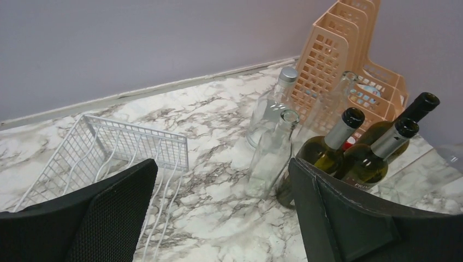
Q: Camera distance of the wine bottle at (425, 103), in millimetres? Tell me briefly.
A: About 364 millimeters from the camera.
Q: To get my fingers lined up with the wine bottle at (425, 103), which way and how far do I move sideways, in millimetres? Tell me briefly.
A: Approximately 307 millimeters to the right.
